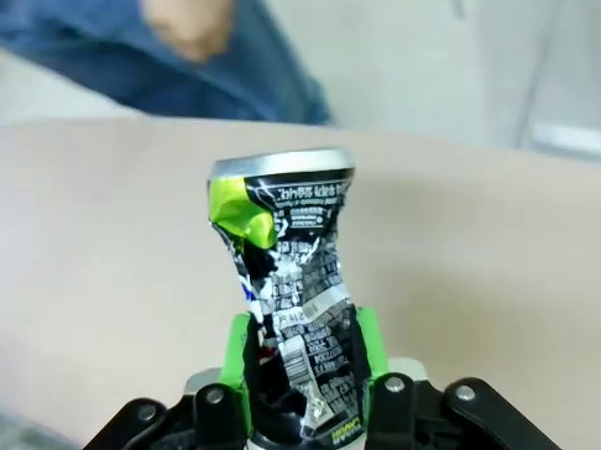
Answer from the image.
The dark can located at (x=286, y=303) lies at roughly 14.0 cm from the camera.
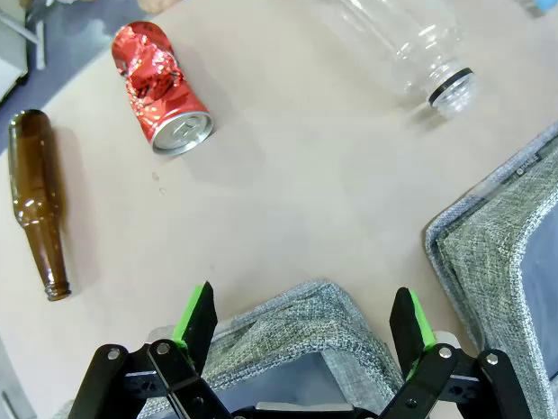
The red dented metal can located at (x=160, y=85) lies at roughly 25.4 cm from the camera.
